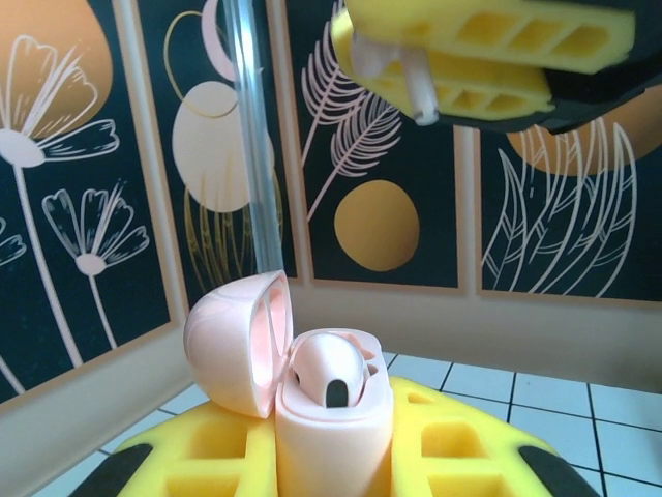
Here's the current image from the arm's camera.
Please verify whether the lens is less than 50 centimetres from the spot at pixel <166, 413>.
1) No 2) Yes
1) No

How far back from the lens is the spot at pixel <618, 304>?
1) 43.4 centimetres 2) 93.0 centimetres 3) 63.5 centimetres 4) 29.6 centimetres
3) 63.5 centimetres

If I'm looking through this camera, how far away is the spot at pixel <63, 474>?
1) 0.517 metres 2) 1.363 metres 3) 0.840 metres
1) 0.517 metres

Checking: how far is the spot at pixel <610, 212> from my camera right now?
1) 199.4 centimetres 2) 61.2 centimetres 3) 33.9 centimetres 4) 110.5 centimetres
2) 61.2 centimetres

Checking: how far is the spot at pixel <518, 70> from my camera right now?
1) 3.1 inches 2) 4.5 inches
2) 4.5 inches

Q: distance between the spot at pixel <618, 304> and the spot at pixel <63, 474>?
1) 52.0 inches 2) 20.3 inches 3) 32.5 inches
3) 32.5 inches

